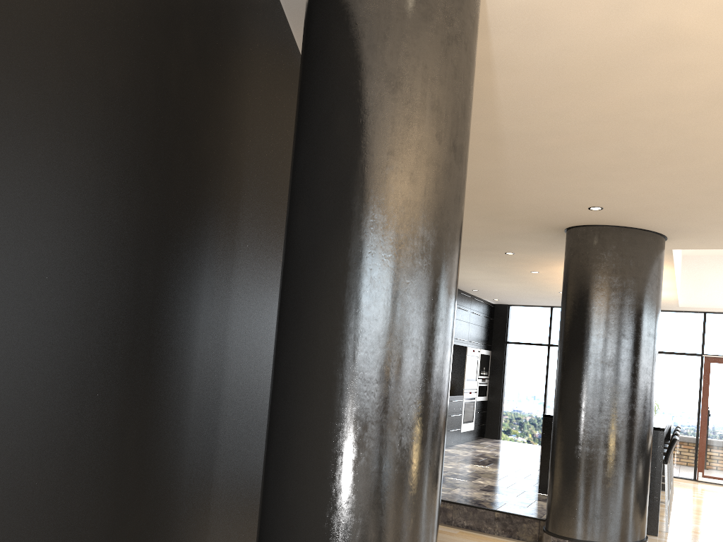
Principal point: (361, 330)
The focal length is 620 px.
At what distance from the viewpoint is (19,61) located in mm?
879

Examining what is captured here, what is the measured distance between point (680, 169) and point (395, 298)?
268 centimetres

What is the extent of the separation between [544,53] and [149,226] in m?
1.80

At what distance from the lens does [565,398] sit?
5055 millimetres

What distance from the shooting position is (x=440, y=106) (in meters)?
1.76

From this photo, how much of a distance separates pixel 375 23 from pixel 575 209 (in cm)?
327

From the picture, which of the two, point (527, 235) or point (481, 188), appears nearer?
point (481, 188)

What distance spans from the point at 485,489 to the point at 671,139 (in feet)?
14.5

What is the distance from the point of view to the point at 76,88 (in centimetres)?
102

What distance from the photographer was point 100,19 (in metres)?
1.07

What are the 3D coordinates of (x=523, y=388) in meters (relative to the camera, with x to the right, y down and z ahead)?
(2.97, 1.06, 11.44)

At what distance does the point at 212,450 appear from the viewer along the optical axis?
186 cm

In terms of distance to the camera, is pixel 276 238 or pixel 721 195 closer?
pixel 276 238

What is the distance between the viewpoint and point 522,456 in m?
9.46

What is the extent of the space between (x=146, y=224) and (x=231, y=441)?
0.95m

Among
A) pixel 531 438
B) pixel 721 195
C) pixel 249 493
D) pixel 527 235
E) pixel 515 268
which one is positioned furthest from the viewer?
pixel 531 438

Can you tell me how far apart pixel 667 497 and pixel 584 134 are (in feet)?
15.3

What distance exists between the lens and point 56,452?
105cm

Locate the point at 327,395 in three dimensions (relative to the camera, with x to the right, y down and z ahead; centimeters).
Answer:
(-9, 18, 169)

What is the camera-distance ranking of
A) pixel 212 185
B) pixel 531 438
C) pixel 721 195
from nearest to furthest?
1. pixel 212 185
2. pixel 721 195
3. pixel 531 438

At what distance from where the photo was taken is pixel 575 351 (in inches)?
198

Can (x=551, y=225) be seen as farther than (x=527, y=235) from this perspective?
No

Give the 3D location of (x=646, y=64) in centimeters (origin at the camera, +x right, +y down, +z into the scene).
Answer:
(111, -104, 243)
